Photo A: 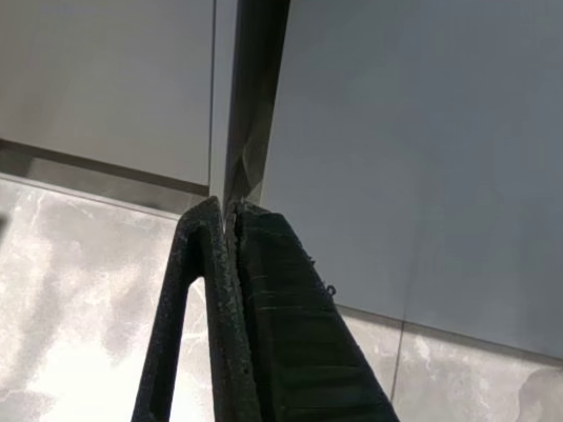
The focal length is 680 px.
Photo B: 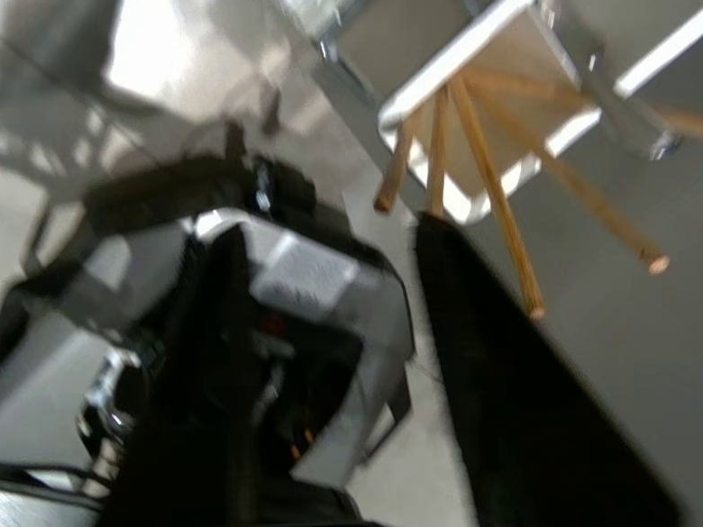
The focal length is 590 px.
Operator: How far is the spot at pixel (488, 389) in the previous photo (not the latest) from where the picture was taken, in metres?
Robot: 0.902 m
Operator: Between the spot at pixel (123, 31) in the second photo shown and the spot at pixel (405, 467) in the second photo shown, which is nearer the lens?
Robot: the spot at pixel (123, 31) in the second photo shown
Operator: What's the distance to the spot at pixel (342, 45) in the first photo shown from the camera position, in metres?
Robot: 0.470 m
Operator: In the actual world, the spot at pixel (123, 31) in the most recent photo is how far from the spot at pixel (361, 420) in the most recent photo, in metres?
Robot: 0.634 m
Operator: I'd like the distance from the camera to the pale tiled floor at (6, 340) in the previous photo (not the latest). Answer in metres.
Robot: 0.836 m
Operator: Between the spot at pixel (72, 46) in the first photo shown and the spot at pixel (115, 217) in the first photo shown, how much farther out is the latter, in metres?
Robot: 0.270 m
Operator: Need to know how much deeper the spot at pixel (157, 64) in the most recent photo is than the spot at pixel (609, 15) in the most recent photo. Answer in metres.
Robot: 0.479 m
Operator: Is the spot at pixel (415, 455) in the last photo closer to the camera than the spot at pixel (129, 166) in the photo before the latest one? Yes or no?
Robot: no
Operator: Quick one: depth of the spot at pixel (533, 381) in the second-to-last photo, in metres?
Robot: 0.900 m
